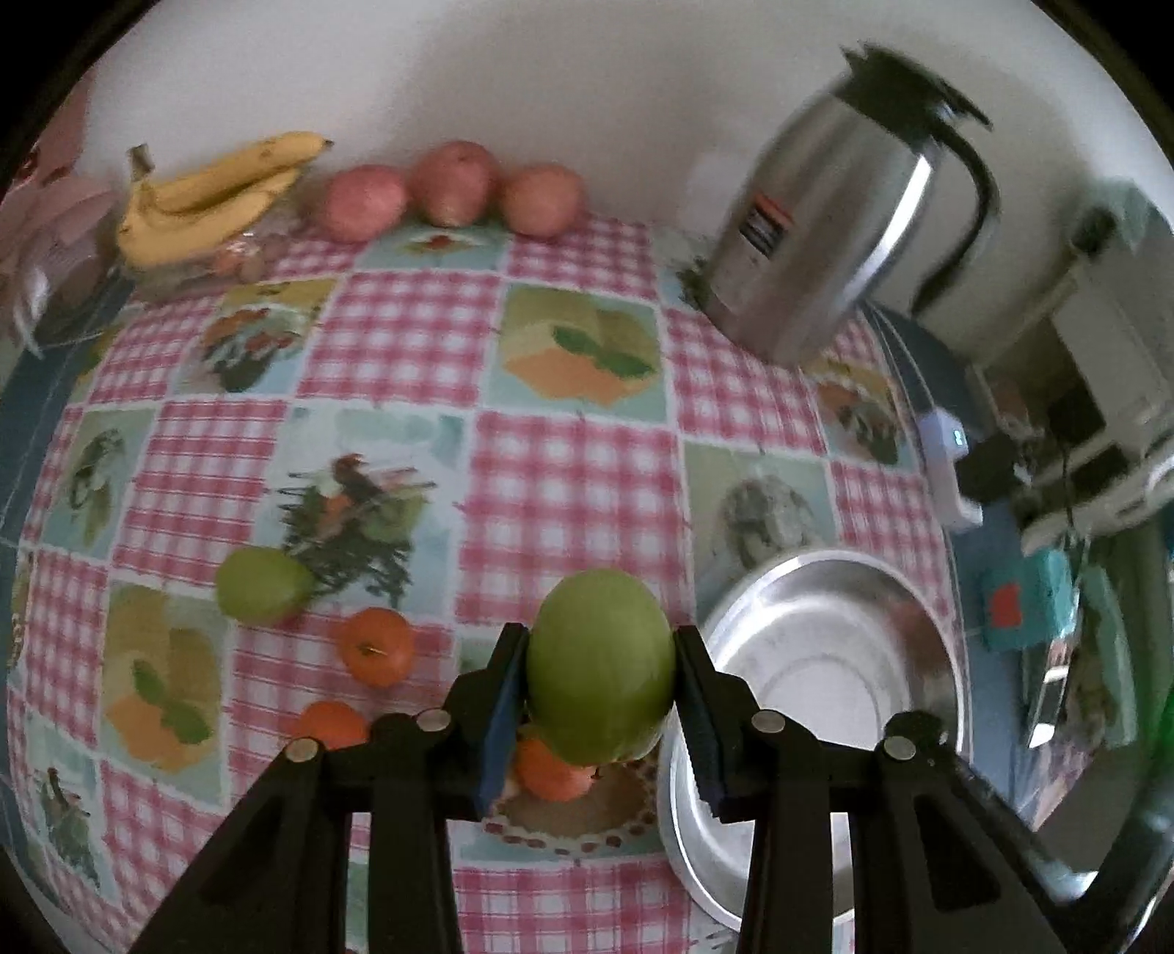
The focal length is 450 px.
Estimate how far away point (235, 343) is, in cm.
23.6
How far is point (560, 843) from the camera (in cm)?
18.1
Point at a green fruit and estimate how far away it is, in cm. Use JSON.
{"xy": [601, 657], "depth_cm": 9.4}
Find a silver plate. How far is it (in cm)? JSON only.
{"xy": [833, 641], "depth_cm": 25.3}
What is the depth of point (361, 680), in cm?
17.5
